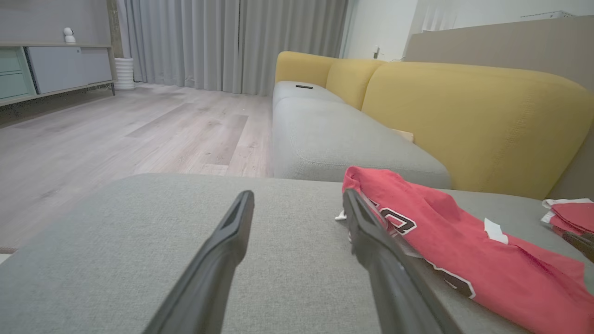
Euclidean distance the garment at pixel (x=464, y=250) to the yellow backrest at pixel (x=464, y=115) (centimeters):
70
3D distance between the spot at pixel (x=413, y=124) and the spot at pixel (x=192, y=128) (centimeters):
156
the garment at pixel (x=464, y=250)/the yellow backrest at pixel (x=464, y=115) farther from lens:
yellow backrest
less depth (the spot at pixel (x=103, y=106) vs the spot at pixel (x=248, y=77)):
spot at pixel (x=103, y=106)
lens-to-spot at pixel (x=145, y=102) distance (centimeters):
231
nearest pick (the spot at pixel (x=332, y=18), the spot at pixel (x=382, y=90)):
spot at pixel (x=382, y=90)
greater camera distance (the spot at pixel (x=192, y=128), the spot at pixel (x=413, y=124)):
spot at pixel (x=192, y=128)
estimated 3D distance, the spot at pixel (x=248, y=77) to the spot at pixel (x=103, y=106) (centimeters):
200
